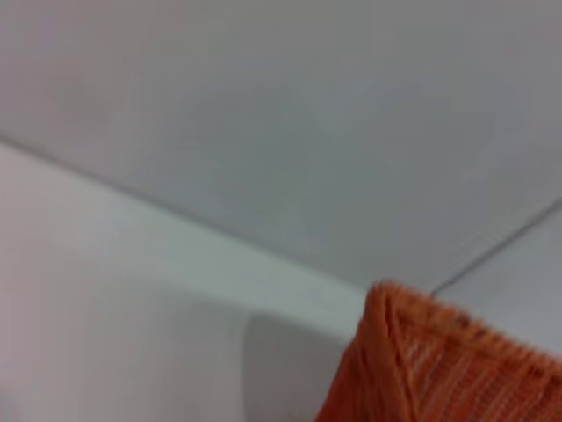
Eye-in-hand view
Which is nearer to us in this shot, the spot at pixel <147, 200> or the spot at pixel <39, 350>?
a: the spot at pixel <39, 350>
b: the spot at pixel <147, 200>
a
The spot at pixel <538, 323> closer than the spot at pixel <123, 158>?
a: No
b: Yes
a
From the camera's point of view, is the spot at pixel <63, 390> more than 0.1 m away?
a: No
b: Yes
b
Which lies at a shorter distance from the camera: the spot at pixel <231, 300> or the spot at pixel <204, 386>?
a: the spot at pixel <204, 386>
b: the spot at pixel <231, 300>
a
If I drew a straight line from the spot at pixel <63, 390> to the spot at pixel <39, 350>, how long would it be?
0.021 m
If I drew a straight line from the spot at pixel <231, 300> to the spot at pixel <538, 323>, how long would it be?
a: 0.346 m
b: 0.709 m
a
